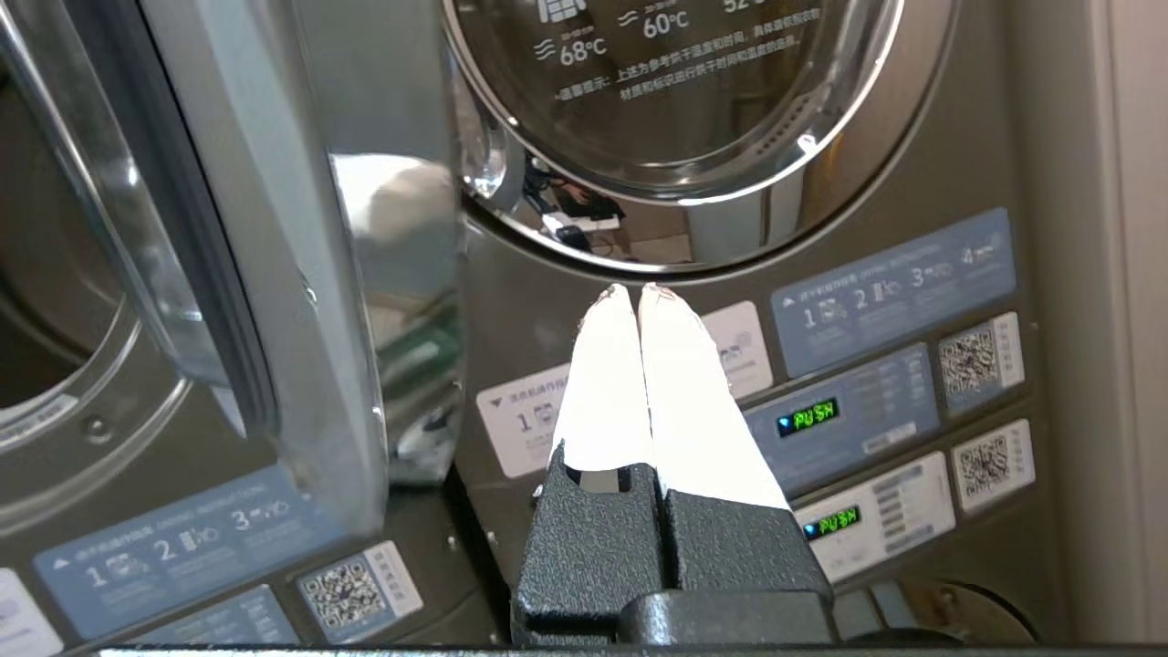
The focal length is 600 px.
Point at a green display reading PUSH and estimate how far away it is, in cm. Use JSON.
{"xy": [821, 411], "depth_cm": 64.6}
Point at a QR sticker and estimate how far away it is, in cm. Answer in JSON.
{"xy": [995, 457], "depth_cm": 72.5}
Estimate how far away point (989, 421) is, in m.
0.71
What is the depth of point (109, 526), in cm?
53.5
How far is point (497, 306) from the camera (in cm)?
56.8
